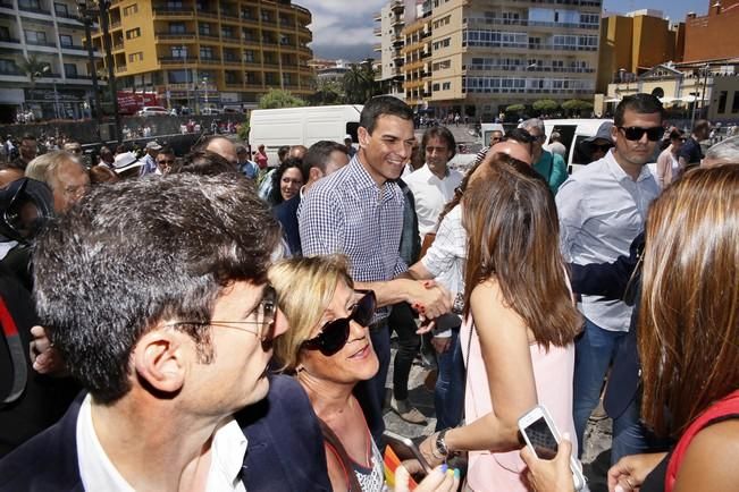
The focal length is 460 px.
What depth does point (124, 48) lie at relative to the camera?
63.0 metres

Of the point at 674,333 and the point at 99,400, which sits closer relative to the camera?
the point at 99,400

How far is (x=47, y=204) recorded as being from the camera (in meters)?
2.29

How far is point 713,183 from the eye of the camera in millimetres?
1256

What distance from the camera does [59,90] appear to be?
5119 cm

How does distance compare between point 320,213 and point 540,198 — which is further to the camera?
point 320,213

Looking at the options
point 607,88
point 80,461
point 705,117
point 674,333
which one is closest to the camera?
point 80,461

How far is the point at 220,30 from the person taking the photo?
60000mm

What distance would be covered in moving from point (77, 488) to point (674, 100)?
5077 cm

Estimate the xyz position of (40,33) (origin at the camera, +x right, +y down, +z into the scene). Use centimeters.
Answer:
(-3532, -2284, 4978)

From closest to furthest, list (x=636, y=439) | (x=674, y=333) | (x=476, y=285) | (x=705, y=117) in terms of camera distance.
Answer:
(x=674, y=333) < (x=476, y=285) < (x=636, y=439) < (x=705, y=117)

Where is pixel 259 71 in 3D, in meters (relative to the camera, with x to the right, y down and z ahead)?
(-15.14, -23.95, 63.78)

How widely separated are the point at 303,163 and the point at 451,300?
2.80 metres

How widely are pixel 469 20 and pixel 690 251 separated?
62.7 metres

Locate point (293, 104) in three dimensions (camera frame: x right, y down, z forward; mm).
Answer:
(-6839, -12708, 41719)

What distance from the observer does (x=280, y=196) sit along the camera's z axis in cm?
525

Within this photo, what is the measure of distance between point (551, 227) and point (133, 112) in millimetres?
49825

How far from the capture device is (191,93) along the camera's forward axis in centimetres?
5781

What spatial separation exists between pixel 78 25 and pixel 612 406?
219 feet

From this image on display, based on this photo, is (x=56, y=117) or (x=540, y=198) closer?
(x=540, y=198)

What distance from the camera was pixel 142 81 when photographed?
6259cm

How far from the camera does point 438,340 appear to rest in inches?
117

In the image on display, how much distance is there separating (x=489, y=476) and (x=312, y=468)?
0.85m
